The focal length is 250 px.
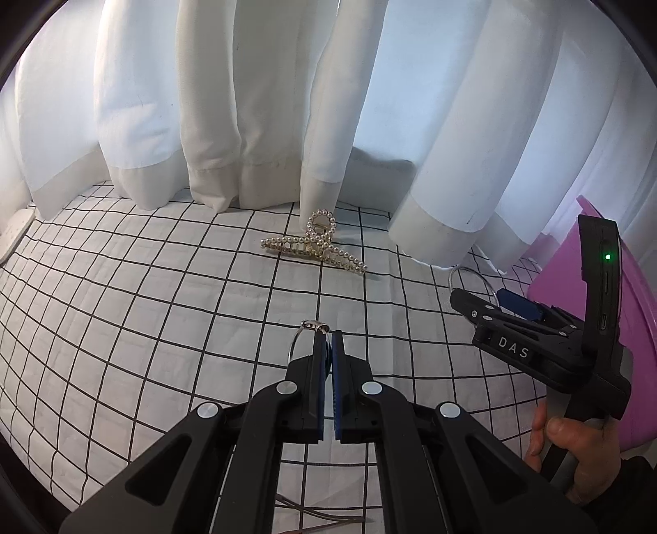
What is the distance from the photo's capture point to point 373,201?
358 millimetres

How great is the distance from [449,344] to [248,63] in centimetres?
35.8

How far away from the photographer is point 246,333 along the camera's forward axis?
0.685ft

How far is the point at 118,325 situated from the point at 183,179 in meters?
0.230

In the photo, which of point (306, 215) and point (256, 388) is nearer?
point (256, 388)

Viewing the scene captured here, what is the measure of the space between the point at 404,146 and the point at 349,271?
180 mm

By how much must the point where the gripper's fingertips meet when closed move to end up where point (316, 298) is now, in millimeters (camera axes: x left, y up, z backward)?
(10, 10, -115)

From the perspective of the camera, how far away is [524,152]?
9.48 inches

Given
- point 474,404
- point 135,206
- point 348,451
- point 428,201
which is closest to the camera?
point 348,451

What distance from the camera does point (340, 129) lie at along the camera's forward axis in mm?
211

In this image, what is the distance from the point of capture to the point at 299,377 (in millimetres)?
82

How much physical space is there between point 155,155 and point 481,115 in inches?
14.34

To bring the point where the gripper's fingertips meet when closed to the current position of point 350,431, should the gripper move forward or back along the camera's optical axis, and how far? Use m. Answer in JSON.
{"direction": "back", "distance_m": 0.069}

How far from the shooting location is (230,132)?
0.229 m

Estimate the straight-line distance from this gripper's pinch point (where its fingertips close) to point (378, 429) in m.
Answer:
0.072

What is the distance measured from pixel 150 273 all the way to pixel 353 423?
25.7 cm

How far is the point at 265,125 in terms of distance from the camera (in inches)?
9.02

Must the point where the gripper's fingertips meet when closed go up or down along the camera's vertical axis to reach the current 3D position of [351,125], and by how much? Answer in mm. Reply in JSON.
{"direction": "up", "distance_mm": 175}

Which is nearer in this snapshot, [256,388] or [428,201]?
[256,388]

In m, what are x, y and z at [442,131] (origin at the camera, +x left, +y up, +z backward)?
(-0.118, 0.146, -0.210)

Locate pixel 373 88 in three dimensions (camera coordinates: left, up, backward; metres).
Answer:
(-0.053, 0.213, -0.231)

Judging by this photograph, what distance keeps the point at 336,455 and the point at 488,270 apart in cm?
33.4

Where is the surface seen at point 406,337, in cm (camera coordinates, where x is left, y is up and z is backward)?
(-7.9, -6.4, -23.6)

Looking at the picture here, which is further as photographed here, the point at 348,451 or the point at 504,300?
the point at 504,300

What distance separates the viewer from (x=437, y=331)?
0.249m

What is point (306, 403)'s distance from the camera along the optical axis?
71 millimetres

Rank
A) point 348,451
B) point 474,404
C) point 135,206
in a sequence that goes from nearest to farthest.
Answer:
point 348,451 < point 474,404 < point 135,206
